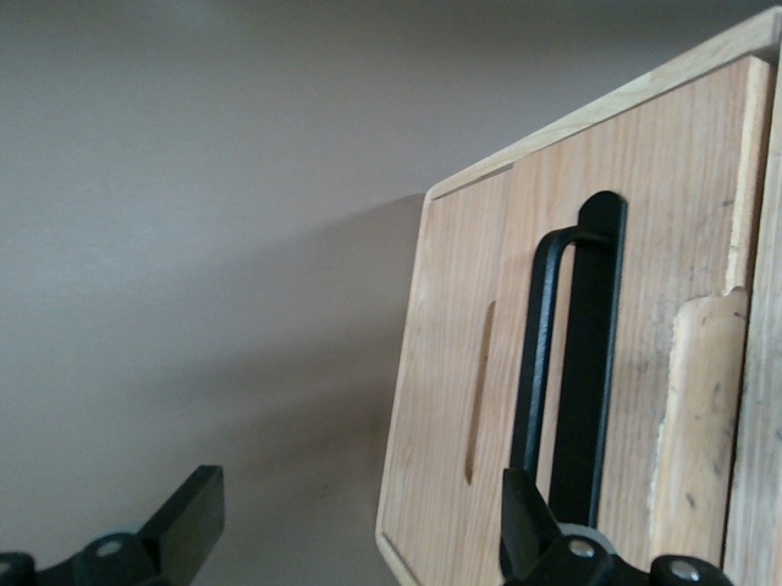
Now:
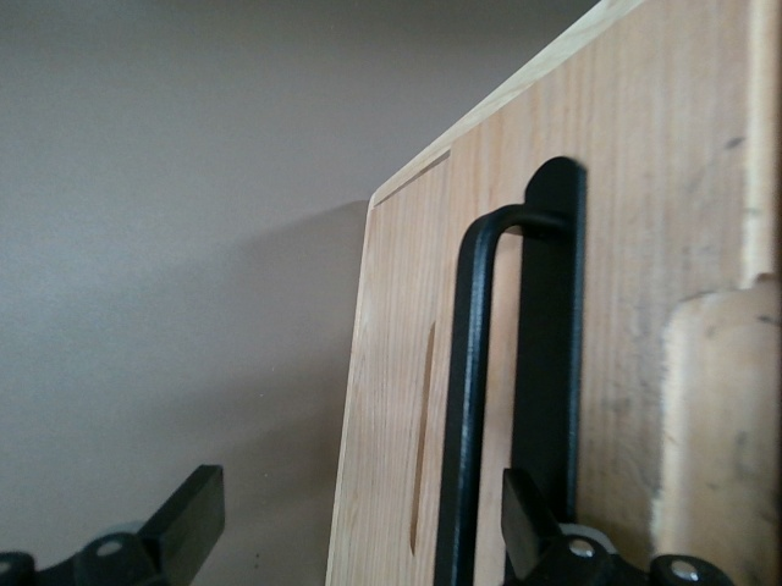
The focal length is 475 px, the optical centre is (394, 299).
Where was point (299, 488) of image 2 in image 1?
[359, 435]
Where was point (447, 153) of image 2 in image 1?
[508, 166]
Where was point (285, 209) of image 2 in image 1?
[354, 199]
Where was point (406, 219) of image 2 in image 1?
[465, 215]
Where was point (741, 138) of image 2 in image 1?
[731, 201]
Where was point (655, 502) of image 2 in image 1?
[660, 426]
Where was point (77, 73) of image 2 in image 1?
[190, 80]
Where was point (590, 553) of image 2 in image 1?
on the gripper
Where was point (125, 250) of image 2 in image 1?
[225, 231]
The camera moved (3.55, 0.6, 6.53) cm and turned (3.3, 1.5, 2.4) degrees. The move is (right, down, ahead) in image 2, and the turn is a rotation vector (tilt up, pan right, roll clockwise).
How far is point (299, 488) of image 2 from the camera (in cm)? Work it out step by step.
In image 1: (359, 435)
Lens distortion: small
With the camera's turn undone = (359, 435) rotated by (-3.3, -1.5, -2.4) degrees = (352, 467)
Parallax in x = 352 - 299 = 53 px
Pixels from centre = 352 - 394 = -42 px
Depth = (focal length * move right - pixels from centre * move ahead) / parallax = (475 * 3.55 - (-42) * 6.53) / 53 = (1686.25 - (-274.26)) / 53 = 1960.51 / 53 = 37.0 cm
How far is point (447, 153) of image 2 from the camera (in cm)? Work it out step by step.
In image 1: (508, 166)
Lens distortion: small
With the camera's turn undone = (508, 166) rotated by (-3.3, -1.5, -2.4) degrees = (488, 191)
Parallax in x = 488 - 447 = 41 px
Pixels from centre = 488 - 394 = 94 px
Depth = (focal length * move right - pixels from centre * move ahead) / parallax = (475 * 3.55 - 94 * 6.53) / 41 = (1686.25 - 613.82) / 41 = 1072.43 / 41 = 26.2 cm
